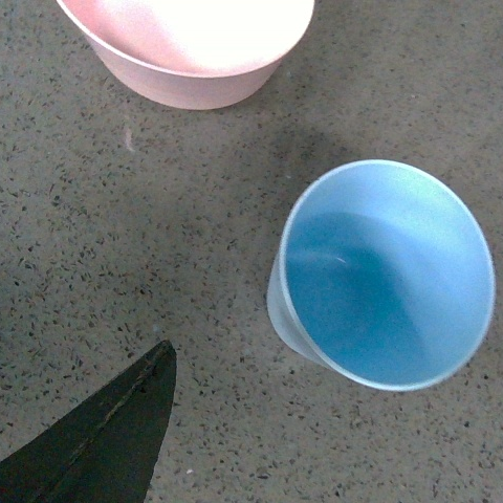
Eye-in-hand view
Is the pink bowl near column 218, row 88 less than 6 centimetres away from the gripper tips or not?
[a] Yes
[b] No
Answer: [b]
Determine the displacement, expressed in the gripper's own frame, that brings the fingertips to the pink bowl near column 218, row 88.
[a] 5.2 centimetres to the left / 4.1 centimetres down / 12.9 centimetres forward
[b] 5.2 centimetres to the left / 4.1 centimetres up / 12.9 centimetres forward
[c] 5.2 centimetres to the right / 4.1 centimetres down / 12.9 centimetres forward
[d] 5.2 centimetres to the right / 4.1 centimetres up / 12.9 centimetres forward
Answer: [b]
